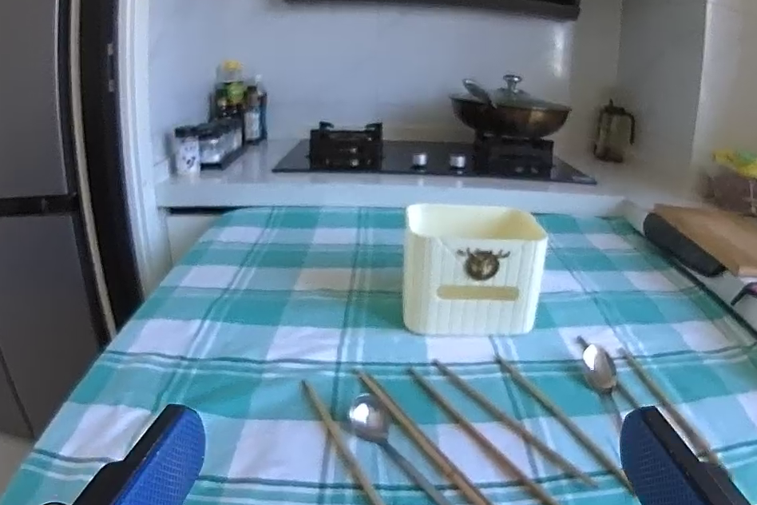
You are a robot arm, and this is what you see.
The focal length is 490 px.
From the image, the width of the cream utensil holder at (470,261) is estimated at 6.2 in.
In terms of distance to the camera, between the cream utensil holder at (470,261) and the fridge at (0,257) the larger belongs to the fridge.
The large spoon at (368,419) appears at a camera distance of 16.4 in.
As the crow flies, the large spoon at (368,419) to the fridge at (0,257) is 44.1 in.
